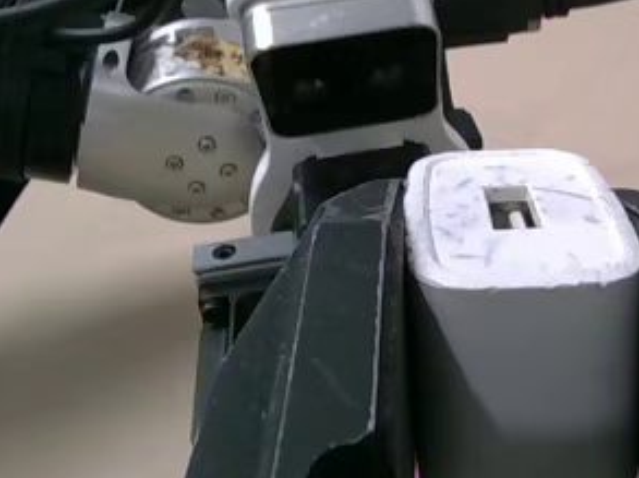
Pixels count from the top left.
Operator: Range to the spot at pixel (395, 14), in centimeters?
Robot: 18.4
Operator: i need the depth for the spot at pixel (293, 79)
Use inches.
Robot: 7.8
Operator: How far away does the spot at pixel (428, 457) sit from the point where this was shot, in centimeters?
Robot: 8.3
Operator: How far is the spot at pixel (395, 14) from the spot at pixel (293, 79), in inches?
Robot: 1.1
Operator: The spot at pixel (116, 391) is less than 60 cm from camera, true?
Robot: Yes.
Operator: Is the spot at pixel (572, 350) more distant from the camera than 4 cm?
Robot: Yes.
